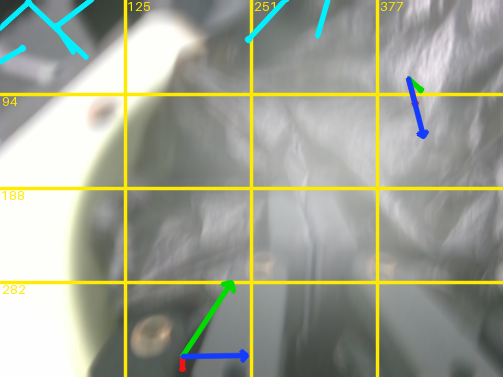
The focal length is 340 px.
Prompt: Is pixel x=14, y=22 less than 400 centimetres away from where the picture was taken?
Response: yes

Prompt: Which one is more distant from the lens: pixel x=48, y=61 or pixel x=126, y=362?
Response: pixel x=48, y=61

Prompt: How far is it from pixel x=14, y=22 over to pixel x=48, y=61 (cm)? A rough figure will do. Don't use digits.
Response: fifty-eight centimetres

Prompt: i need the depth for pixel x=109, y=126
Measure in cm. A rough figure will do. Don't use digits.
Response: forty-six centimetres

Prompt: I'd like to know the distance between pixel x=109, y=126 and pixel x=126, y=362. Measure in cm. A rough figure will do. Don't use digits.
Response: forty-six centimetres

